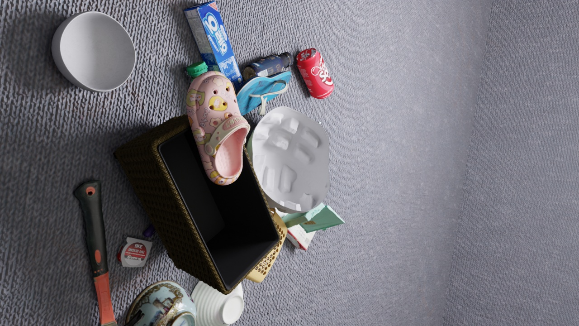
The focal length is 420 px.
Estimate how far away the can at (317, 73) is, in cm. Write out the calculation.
Edges: (304, 50), (326, 97)
Actual size across the view ≈ 15.5 cm
Apparent size = √((326 - 304)² + (97 - 50)²) = 52 px
Distance from the camera = focal length · actual size / apparent size = 420 · 15.5 / 52 = 125.2 cm
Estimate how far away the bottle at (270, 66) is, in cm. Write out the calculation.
Edges: (242, 75), (293, 58)
Actual size across the view ≈ 14.0 cm
Apparent size = √((293 - 242)² + (75 - 58)²) = 54 px
Distance from the camera = focal length · actual size / apparent size = 420 · 14.0 / 54 = 108.9 cm
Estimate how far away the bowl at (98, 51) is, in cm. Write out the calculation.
Edges: (51, 51), (135, 51)
Actual size across the view ≈ 14.6 cm
Apparent size = 135 - 51 = 84 px
Distance from the camera = focal length · actual size / apparent size = 420 · 14.6 / 84 = 73.0 cm
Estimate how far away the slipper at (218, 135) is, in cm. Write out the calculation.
Edges: (202, 73), (236, 180)
Actual size across the view ≈ 18.8 cm
Apparent size = √((236 - 202)² + (180 - 73)²) = 112 px
Distance from the camera = focal length · actual size / apparent size = 420 · 18.8 / 112 = 70.5 cm
